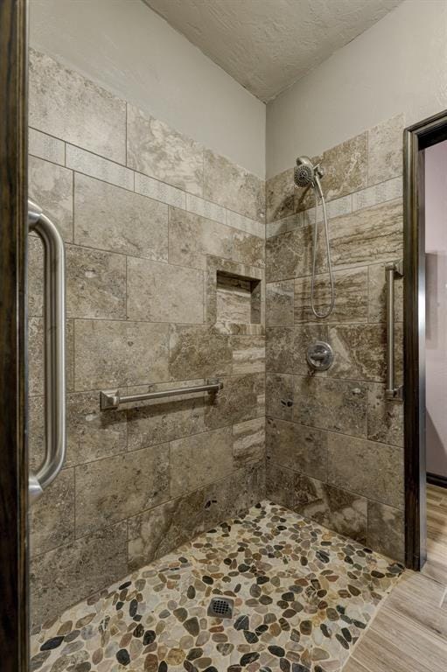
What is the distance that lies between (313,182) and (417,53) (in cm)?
64

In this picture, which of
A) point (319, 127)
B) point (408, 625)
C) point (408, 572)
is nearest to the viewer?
point (408, 625)

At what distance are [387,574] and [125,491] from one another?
3.92 ft

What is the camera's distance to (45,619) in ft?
3.76

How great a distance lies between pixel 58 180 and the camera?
117cm

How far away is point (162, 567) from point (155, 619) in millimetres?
264

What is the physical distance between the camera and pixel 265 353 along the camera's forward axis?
2.02m

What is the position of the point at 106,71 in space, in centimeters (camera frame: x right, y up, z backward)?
(-48, 109, -130)

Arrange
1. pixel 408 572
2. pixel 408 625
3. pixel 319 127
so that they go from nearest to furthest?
pixel 408 625
pixel 408 572
pixel 319 127

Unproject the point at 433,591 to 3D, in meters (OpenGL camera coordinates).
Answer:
(0.86, -1.05, -1.29)

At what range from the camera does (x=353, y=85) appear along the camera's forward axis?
5.26 feet

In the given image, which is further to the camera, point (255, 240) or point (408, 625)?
point (255, 240)

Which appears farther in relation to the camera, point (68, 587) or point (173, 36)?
point (173, 36)

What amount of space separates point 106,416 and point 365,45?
2.14 meters

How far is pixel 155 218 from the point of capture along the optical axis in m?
1.45

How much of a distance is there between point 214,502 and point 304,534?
49 centimetres

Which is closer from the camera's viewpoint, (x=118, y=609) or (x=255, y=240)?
(x=118, y=609)

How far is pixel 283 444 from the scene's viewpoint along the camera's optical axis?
1.92 metres

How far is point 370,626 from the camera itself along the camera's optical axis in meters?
1.13

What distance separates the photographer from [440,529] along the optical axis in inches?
67.6

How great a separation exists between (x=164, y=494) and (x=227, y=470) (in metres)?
0.42

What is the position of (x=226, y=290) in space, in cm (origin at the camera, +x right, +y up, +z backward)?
(2, 27, -188)

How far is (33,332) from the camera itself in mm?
1117
